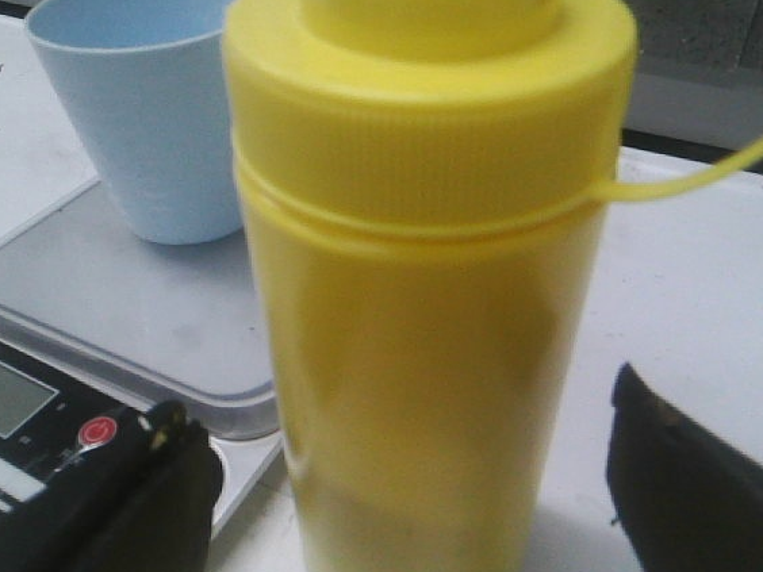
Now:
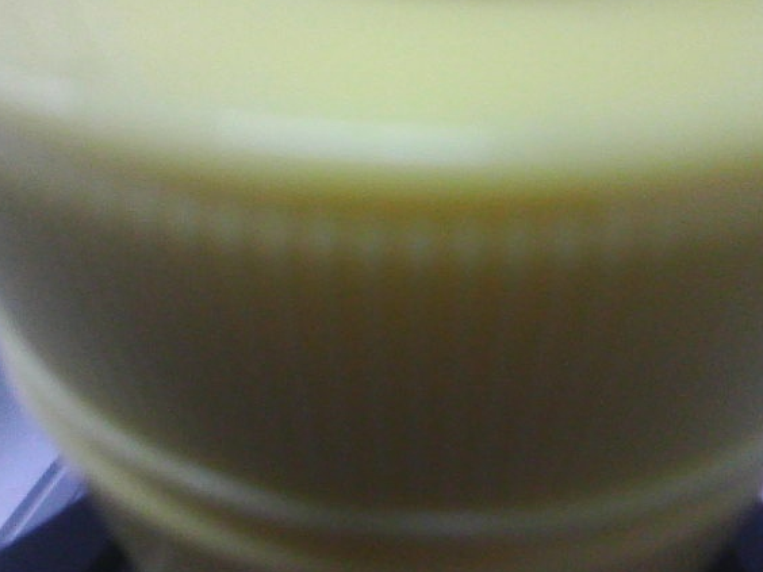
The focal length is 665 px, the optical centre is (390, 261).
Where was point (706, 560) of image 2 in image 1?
on the gripper
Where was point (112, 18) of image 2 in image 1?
out of view
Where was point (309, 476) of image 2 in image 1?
on the gripper
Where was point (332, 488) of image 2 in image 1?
on the gripper
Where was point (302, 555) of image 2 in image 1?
on the gripper
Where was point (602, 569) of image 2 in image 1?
on the gripper
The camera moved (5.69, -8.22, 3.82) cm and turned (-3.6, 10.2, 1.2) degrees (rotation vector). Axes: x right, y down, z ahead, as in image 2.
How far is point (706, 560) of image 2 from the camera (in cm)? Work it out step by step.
Same point in image 1: it moves with the camera, so can't triangulate
Estimated depth ≈ 6.4 cm
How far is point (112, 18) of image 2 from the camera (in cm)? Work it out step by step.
Same point in image 1: out of view, so can't triangulate
Estimated depth ≈ 25.8 cm
